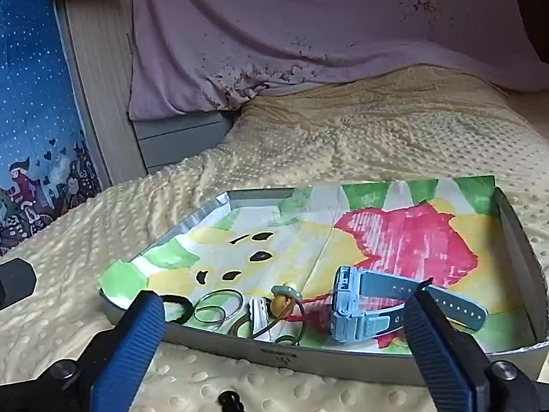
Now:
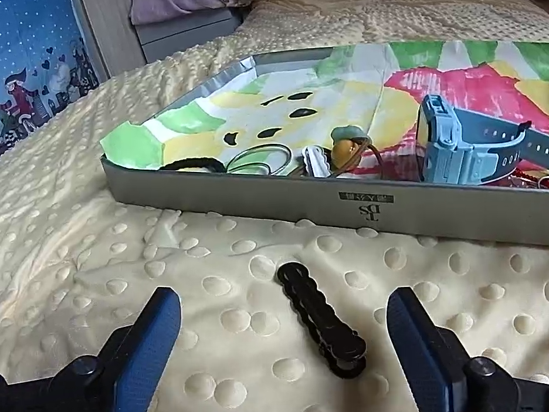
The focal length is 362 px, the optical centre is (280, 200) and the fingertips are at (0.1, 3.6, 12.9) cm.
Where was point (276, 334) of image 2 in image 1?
out of view
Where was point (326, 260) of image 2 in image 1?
[252, 391]
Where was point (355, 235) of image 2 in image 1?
[276, 373]
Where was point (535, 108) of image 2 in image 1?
[462, 245]
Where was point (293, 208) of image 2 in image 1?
[235, 351]
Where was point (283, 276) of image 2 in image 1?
[222, 399]
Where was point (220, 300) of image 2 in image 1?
out of view
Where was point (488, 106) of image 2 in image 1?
[418, 247]
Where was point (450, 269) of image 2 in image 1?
[341, 401]
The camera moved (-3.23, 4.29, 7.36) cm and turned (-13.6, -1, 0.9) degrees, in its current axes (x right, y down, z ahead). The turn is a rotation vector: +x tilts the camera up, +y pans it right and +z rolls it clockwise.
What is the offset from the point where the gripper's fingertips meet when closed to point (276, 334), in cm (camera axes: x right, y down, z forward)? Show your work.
Match in image 1: out of view, so can't triangulate
Depth by eye ≈ 13.0 cm
Right of the camera ≈ -0.2 cm
Down from the camera ≈ 5.1 cm
From the fingertips = (right, down, depth) - fingertips = (-0.2, 5.1, 13.0) - (0.1, 3.6, 12.9) = (-0.3, 1.5, 0.1) cm
Is that point where the fingertips would close? maybe
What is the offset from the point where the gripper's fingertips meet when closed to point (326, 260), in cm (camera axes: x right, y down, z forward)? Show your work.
Match in image 1: (252, 391)
Lens distortion: too large to triangulate
Depth by eye ≈ 15.5 cm
Right of the camera = (x - centre x) × depth / focal length = (326 - 280) × 15.5 / 362 = 2.0 cm
Down from the camera = (y - centre y) × depth / focal length = (260 - 200) × 15.5 / 362 = 2.6 cm
From the fingertips = (right, down, depth) - fingertips = (2.0, 2.6, 15.5) - (0.1, 3.6, 12.9) = (1.9, -1.0, 2.6) cm
Is that point where the fingertips would close? no
